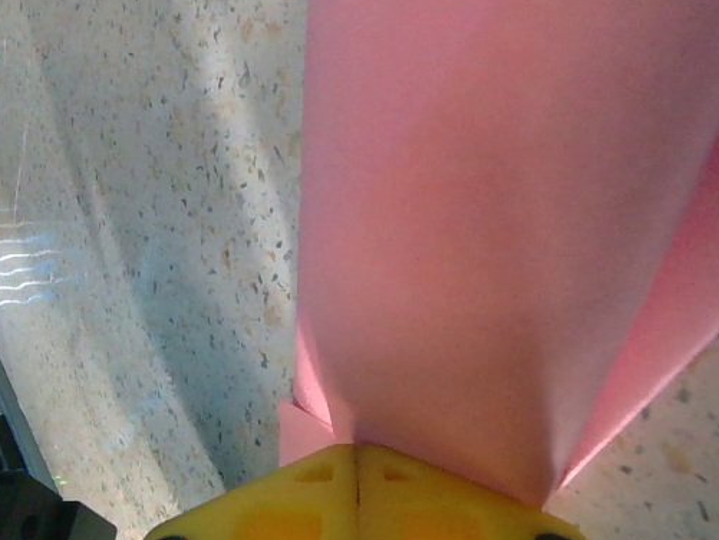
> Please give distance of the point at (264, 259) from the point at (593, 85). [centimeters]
Somewhere around 7.2 cm.
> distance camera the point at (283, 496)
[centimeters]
Looks like 7.3 cm.
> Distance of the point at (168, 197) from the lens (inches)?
Depth: 5.8 in.
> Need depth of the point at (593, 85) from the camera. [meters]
Its depth is about 0.061 m.
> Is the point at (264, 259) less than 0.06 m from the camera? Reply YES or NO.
NO.
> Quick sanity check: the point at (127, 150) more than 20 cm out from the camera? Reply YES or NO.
NO.
